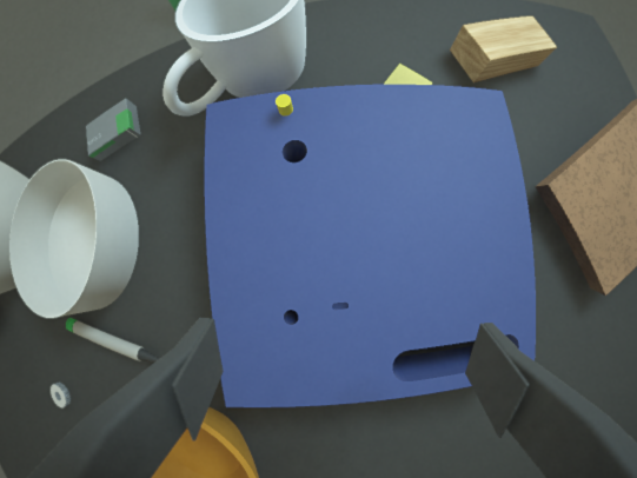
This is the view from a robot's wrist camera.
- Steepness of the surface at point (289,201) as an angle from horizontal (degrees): 0
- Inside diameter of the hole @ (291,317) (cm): 0.9
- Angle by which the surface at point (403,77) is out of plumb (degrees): 90
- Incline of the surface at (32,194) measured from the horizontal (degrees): 89
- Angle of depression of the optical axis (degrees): 84
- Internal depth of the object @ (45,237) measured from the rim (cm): 5.2
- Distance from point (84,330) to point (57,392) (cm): 10.7
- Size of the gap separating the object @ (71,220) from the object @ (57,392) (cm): 9.8
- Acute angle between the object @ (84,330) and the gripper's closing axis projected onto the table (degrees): 10
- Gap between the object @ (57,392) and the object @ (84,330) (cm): 7.3
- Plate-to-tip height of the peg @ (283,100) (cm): 1.2
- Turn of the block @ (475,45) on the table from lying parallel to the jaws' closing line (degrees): 28
